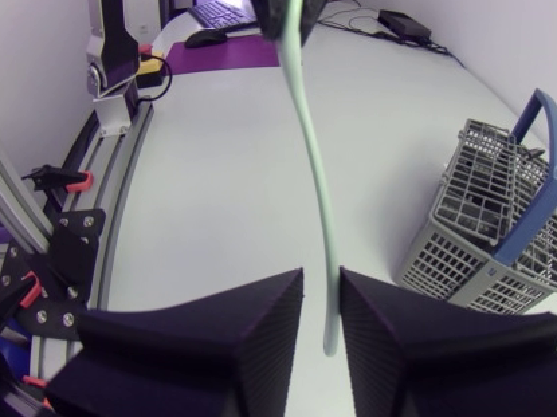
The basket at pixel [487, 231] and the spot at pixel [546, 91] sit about 0.630 m from each other.
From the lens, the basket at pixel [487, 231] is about 0.209 m away.
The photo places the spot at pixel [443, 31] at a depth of 0.844 m.
